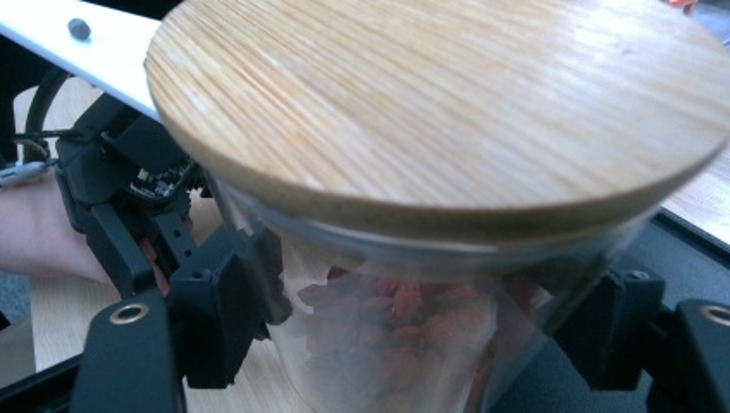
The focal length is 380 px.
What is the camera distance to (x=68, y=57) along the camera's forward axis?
0.117 m

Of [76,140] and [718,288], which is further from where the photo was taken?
[718,288]

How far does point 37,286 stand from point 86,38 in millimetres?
185

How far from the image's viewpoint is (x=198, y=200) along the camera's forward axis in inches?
10.98

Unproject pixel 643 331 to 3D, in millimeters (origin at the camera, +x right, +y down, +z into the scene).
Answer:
(53, 24, 70)

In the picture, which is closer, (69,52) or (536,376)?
(69,52)

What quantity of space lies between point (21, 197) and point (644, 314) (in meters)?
0.251

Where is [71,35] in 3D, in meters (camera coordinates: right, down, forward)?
(-0.095, -0.055, 0.120)

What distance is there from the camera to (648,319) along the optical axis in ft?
0.229

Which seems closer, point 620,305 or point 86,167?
point 620,305

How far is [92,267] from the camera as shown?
0.174m

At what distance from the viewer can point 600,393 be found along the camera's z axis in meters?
0.172

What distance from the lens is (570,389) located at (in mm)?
173

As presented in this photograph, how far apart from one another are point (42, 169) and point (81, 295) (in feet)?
0.287

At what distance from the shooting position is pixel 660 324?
0.070 m

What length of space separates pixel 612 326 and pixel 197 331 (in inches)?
3.08

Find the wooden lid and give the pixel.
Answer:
(446, 110)

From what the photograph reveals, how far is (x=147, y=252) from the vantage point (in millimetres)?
166
